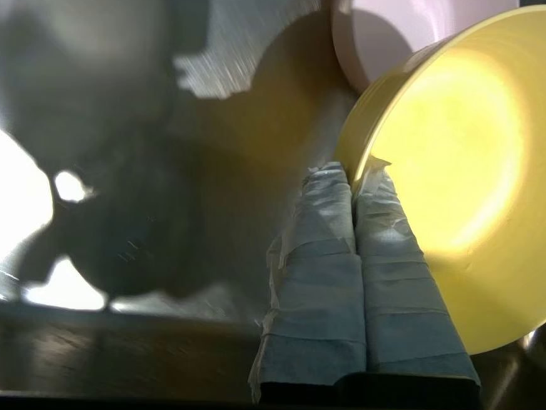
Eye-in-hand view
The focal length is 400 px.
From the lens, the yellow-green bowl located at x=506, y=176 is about 7.5 inches away.
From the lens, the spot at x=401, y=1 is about 10.4 inches away.
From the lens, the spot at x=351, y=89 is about 11.1 inches away.
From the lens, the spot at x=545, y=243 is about 7.1 inches away.
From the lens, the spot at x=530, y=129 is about 7.0 inches away.
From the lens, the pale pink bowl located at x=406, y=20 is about 10.5 inches away.
